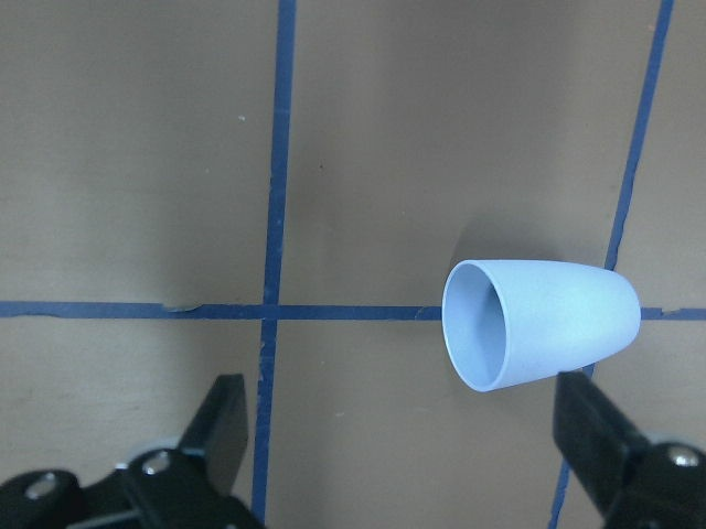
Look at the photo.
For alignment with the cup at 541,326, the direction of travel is right.
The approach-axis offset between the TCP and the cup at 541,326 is 13 centimetres.
